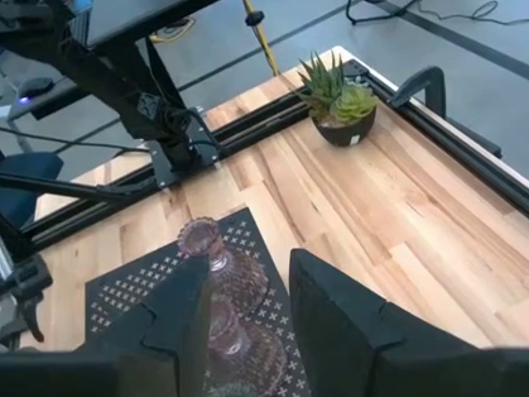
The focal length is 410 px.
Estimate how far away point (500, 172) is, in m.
0.521
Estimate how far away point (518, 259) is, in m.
0.456
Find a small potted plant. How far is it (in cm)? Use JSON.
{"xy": [341, 101], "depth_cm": 64.1}
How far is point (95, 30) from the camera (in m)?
1.189
